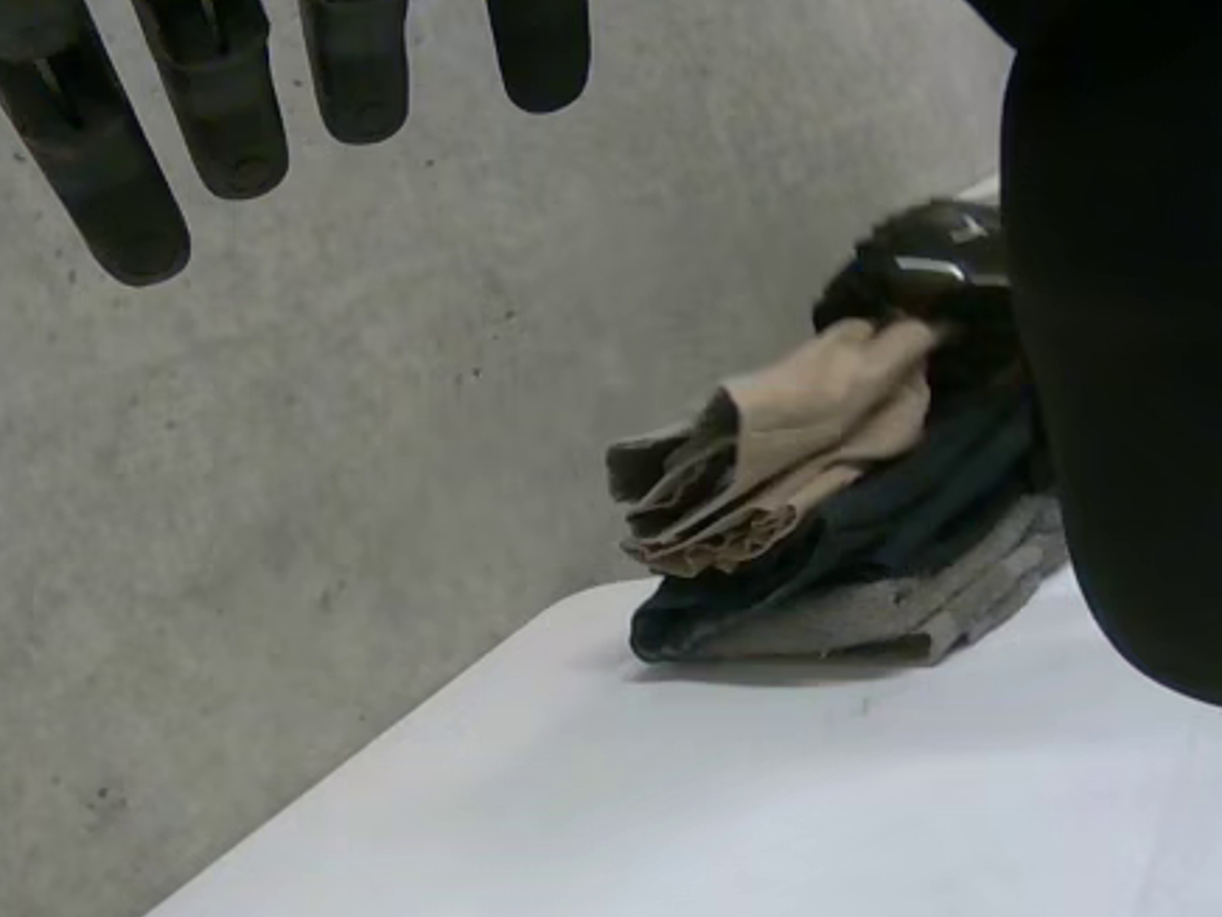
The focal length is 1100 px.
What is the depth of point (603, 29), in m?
1.140
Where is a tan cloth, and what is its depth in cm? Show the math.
Location: (718, 489)
Edge pixels: (631, 530), (923, 369)
Apparent span = sqrt((923 - 631)^2 + (530 - 369)^2) = 333 px
Actual span: about 18.6 cm
Distance = focal length * actual span / apparent span = 1100 * 18.6 / 333 = 61.4 cm
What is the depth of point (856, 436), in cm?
55.3
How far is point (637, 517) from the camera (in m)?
0.646
